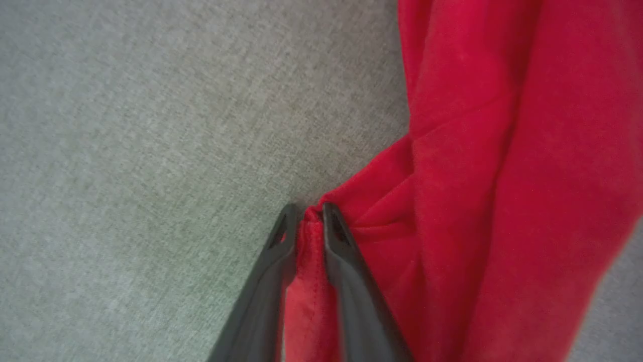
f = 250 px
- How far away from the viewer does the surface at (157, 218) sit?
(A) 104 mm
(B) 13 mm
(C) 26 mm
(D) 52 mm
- (A)
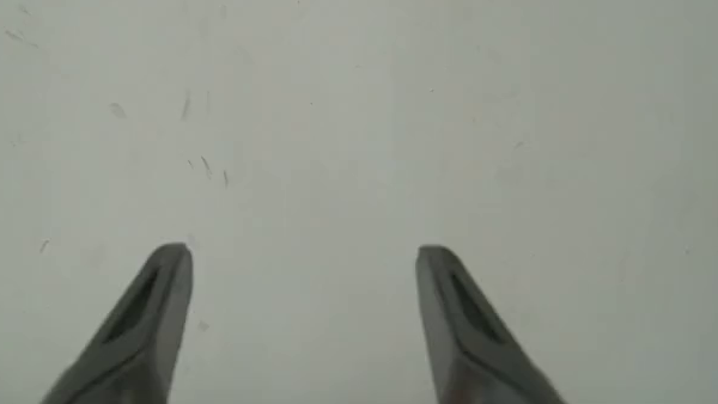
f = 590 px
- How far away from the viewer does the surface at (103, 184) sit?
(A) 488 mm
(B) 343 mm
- (A)
